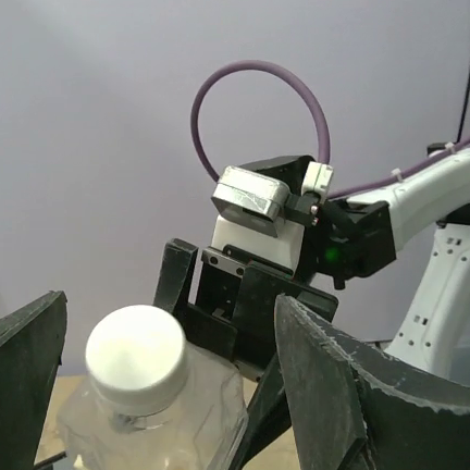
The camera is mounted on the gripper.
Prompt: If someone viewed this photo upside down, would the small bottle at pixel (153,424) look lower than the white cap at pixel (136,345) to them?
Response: no

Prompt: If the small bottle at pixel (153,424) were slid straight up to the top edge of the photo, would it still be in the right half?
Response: no

